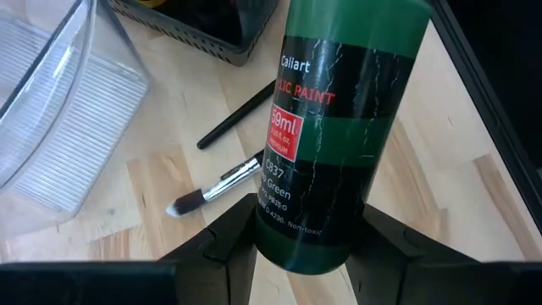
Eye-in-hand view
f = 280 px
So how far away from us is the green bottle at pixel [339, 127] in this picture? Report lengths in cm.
6.7 cm
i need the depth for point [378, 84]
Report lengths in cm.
6.4 cm
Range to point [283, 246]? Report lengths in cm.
7.9 cm
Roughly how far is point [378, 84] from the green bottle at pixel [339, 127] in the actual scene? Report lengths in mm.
13 mm
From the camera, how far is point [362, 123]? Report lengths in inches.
2.6 in
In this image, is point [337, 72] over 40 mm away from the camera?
yep
